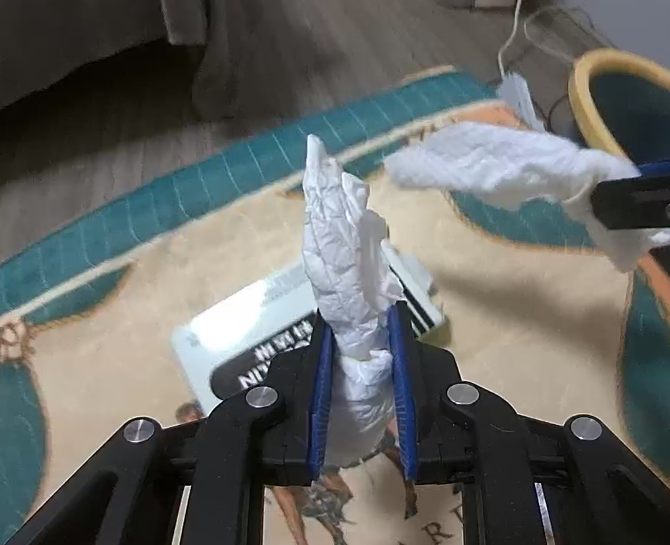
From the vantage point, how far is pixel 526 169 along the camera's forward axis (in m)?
0.141

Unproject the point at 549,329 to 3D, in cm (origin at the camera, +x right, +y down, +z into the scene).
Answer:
(12.2, 3.6, 20.8)

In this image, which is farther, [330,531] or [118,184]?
[118,184]

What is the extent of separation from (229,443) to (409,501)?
0.147 m

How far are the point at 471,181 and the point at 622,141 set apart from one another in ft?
1.195

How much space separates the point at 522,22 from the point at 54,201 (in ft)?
3.549

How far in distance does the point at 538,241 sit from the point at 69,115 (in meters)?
0.835

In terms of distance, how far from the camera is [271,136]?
0.885 feet

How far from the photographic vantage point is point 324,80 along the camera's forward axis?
65.9 centimetres

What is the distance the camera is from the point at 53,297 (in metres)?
0.219

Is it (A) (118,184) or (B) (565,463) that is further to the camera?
(A) (118,184)

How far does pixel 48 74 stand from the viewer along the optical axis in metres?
0.480

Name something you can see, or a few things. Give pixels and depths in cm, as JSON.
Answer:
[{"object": "yellow-rimmed teal bin", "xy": [621, 81], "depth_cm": 30.5}, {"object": "crumpled white tissue", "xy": [341, 239], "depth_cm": 11.8}, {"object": "patterned mat", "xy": [528, 298], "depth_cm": 21.8}]

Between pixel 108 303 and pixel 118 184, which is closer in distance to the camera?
pixel 108 303

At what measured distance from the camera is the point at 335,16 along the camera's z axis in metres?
0.777

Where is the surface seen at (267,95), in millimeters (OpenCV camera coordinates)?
(-121, -301, 644)

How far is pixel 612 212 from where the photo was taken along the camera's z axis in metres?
0.119

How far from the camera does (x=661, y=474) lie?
0.504ft
